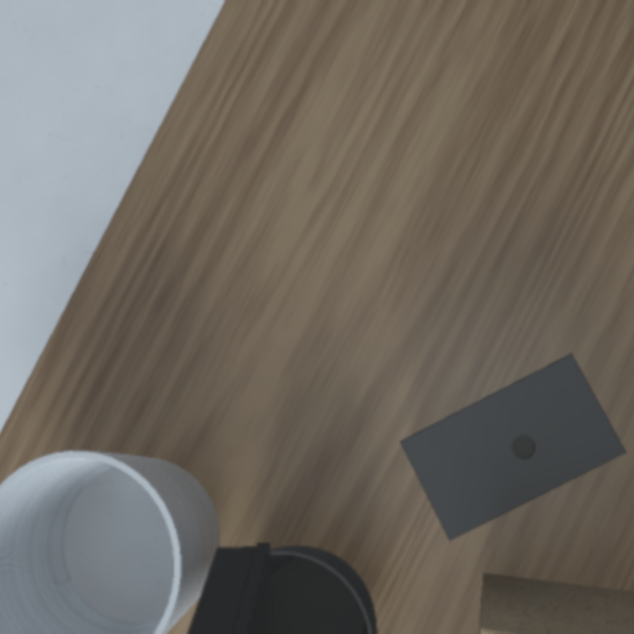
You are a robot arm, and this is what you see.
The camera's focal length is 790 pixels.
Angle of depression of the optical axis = 76 degrees
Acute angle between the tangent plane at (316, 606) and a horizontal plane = 0 degrees
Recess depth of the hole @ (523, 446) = 0.005 m
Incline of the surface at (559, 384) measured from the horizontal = 0 degrees
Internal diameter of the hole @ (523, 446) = 0.009 m
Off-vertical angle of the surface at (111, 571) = 90 degrees
